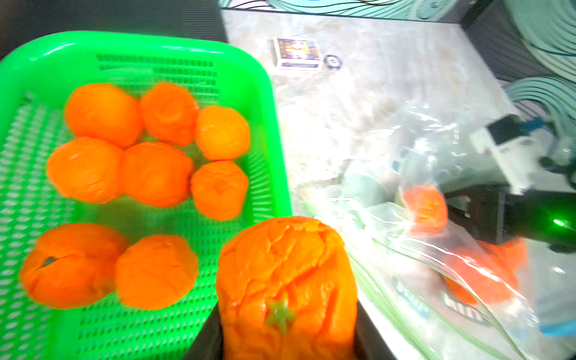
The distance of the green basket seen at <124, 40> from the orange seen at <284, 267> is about 28.3 centimetres.
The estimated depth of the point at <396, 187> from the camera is 33.7 centimetres.
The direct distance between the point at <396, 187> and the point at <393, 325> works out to 18.8 centimetres.
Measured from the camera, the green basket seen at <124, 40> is 21.6 centimetres away.
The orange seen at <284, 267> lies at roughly 7.2 centimetres from the camera.
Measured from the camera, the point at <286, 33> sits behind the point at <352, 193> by 10.3 centimetres.
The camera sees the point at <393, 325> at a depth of 26.4 centimetres.
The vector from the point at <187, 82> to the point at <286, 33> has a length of 26.4 centimetres.
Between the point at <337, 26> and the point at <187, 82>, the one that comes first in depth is the point at <187, 82>.
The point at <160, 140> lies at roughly 25.1 centimetres from the camera.
